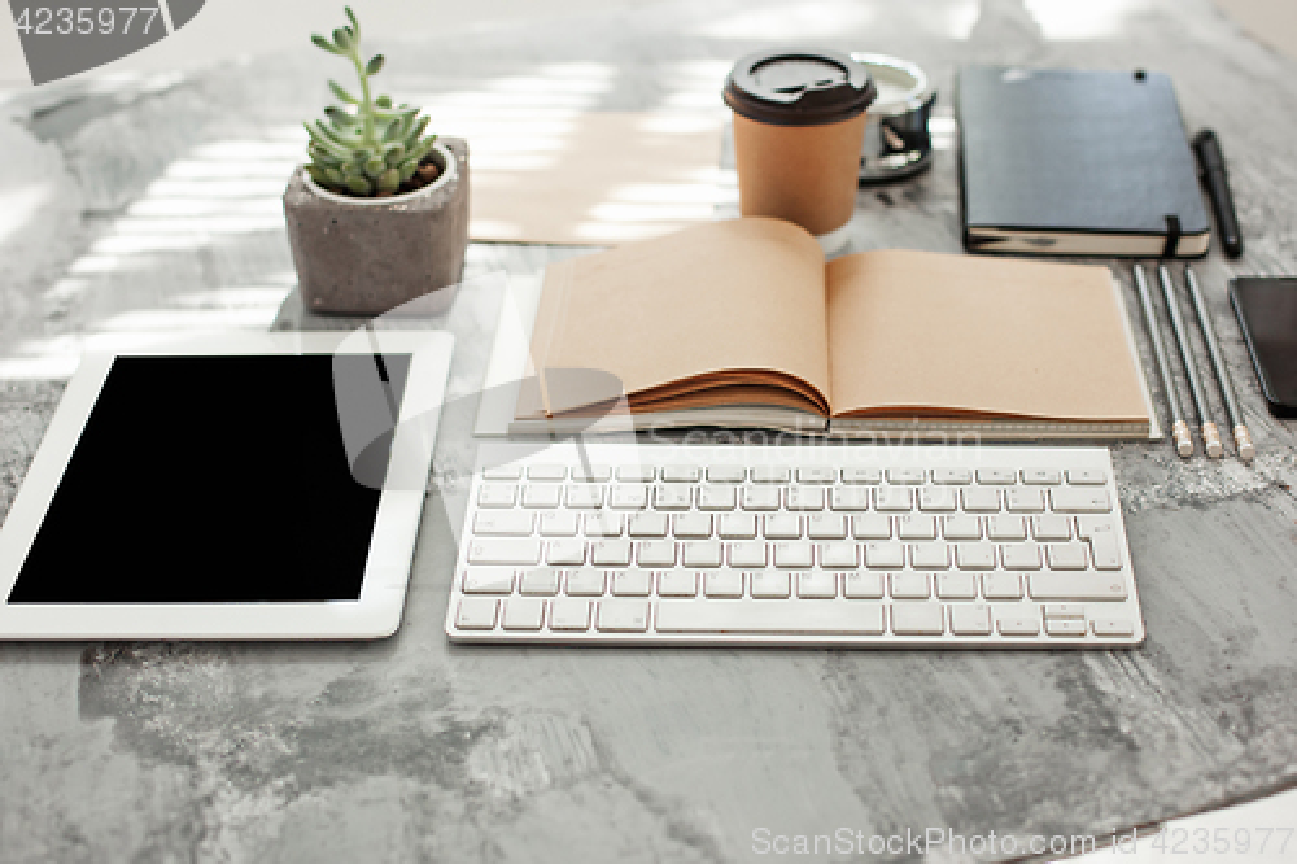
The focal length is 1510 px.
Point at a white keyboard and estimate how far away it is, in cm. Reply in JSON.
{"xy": [795, 548], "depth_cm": 65.1}
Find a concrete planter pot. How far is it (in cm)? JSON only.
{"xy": [382, 240], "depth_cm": 75.0}
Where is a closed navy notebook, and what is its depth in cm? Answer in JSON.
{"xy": [1077, 164], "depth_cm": 85.2}
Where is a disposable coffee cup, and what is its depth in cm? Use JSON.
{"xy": [800, 136], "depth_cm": 77.2}
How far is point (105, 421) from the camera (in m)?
0.72
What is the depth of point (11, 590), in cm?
64.1
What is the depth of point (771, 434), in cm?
70.8
